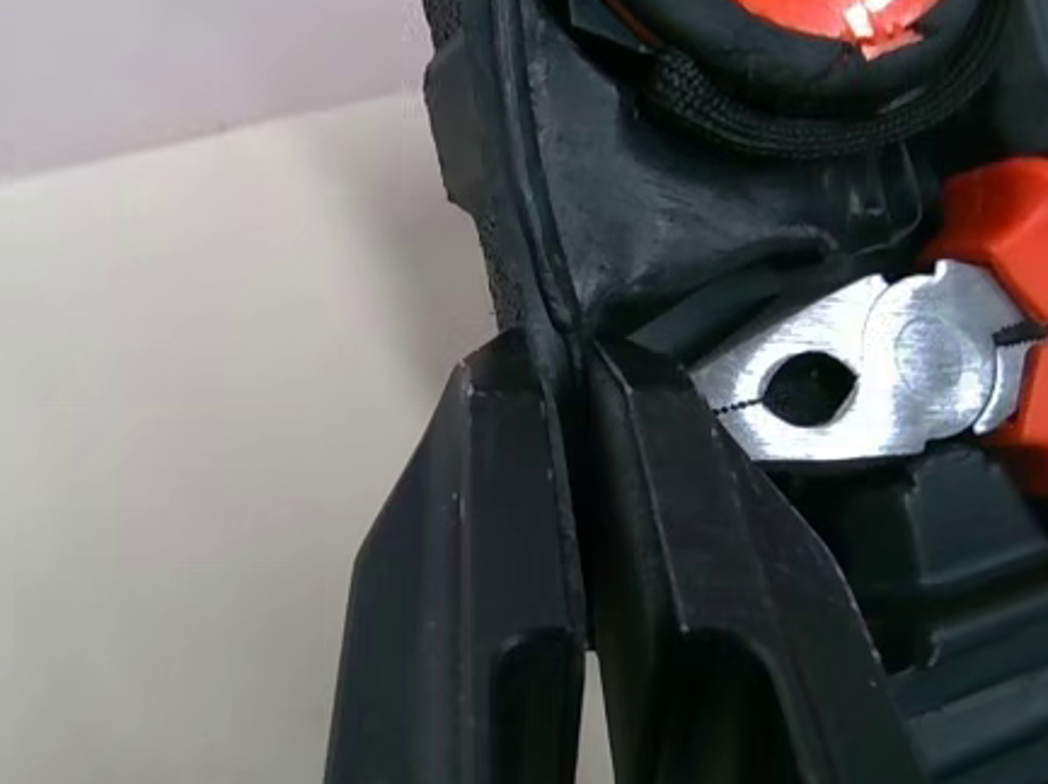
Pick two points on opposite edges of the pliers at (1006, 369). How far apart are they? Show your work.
True span: about 4.3 cm
Edge pixels: (953, 179), (1043, 498)
Apparent span = sqrt((1043 - 953)^2 + (498 - 179)^2) = 331 px
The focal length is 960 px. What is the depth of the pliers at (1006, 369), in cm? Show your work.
Depth = focal length * true span / apparent span = 960 * 4.3 / 331 = 12.5 cm
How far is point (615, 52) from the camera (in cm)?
10.8
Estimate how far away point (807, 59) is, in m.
0.107
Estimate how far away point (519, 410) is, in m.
0.082
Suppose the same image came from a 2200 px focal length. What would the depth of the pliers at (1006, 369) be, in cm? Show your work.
Depth = focal length * true span / apparent span = 2200 * 4.3 / 331 = 28.6 cm
